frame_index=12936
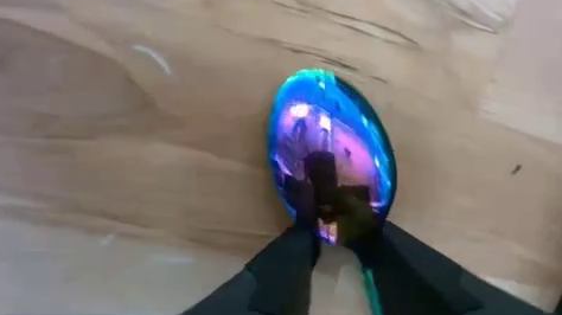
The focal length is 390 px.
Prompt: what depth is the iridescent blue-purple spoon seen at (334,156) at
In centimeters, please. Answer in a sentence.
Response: The iridescent blue-purple spoon seen at (334,156) appears at a camera distance of 9.4cm.

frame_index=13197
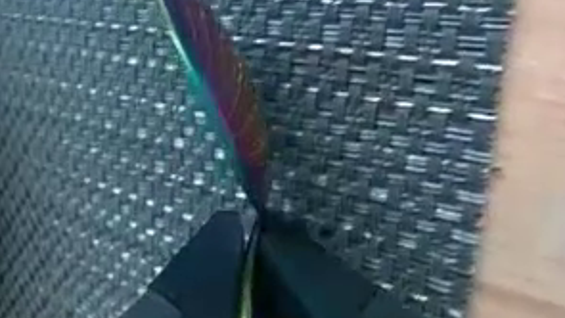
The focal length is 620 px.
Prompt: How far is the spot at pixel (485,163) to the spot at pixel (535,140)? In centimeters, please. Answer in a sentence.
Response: The actual distance between the spot at pixel (485,163) and the spot at pixel (535,140) is close to 0.8cm.

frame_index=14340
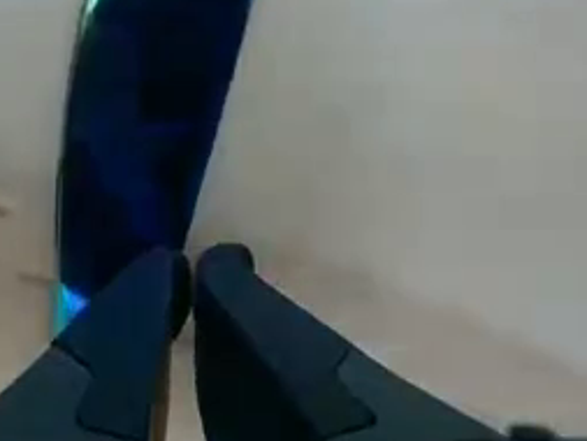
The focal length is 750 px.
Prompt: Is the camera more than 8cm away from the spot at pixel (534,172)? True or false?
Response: True.

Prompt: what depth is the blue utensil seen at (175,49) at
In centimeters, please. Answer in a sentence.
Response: In this image, the depth of the blue utensil seen at (175,49) is roughly 9.2cm.

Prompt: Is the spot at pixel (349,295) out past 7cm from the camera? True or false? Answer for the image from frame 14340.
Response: True.

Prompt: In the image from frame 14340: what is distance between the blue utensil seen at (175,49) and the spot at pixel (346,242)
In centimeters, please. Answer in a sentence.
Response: A string stretched from the blue utensil seen at (175,49) to the spot at pixel (346,242) would measure 3.5cm.

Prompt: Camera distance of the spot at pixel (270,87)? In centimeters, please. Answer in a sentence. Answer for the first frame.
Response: Relative to the camera, the spot at pixel (270,87) sits at a depth of 9.5cm.

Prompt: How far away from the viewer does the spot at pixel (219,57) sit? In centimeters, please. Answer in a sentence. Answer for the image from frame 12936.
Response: Along the camera's viewing axis, the spot at pixel (219,57) is 9.2cm out.

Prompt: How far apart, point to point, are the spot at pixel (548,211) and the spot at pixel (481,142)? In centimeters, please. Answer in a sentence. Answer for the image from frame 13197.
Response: The 3D distance between the spot at pixel (548,211) and the spot at pixel (481,142) comes to 1.3cm.

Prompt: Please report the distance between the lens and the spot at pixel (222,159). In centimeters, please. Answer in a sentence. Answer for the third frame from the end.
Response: The distance from the camera to the spot at pixel (222,159) is 9.9cm.

